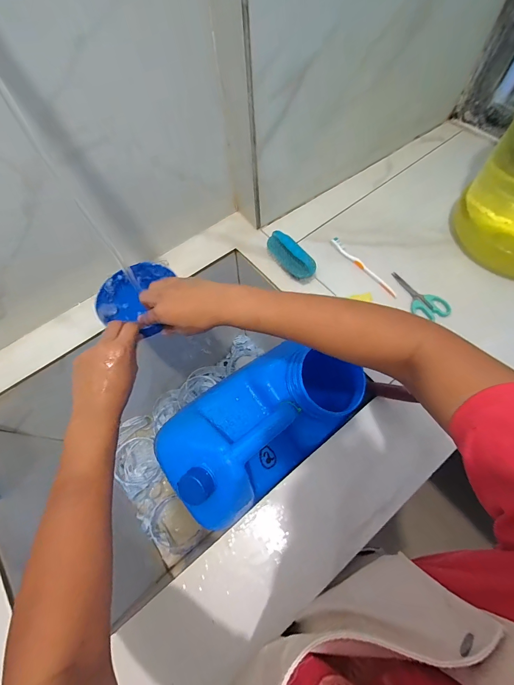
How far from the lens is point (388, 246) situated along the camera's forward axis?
25.05 inches

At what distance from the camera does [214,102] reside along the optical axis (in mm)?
494

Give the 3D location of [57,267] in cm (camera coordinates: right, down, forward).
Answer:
(-37.4, -14.1, 57.6)

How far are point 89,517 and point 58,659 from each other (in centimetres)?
9.2

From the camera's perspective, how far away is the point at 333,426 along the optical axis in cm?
45.9

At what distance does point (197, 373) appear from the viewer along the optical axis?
891 mm

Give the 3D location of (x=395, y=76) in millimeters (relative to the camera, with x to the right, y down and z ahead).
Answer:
(250, -481, 555)

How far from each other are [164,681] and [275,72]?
0.826 meters

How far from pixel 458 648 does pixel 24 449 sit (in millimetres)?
712

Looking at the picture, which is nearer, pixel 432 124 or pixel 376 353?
pixel 376 353

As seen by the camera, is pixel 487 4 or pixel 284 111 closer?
pixel 284 111

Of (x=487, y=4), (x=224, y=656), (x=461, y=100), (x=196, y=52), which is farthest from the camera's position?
(x=461, y=100)

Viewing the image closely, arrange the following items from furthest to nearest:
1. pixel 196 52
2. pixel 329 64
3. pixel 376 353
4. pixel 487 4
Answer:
pixel 487 4
pixel 329 64
pixel 196 52
pixel 376 353

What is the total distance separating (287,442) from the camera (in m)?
0.465

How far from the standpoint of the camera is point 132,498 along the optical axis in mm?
791

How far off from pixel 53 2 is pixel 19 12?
37 millimetres

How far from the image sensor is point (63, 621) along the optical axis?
22.9 centimetres

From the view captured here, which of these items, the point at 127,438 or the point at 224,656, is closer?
the point at 224,656

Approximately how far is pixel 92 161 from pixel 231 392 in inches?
15.66

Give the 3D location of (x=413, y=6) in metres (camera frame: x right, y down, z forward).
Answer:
(0.243, -0.523, 0.477)

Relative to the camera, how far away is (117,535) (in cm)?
65.8

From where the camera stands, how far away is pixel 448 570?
0.228m

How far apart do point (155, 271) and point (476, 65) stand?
83.6cm
